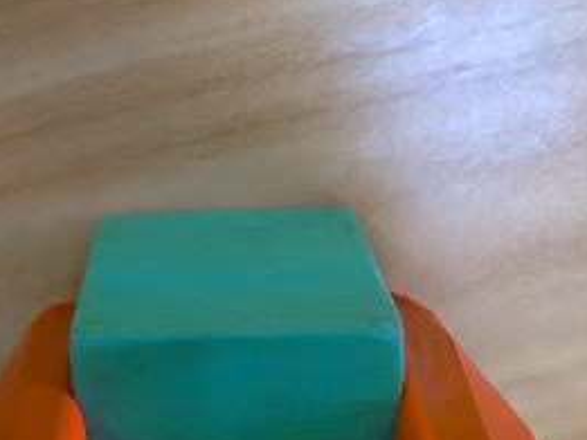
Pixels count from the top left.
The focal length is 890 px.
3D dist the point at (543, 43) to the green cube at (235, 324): 0.064 m
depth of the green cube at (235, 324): 0.109 m
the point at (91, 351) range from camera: 0.107 m
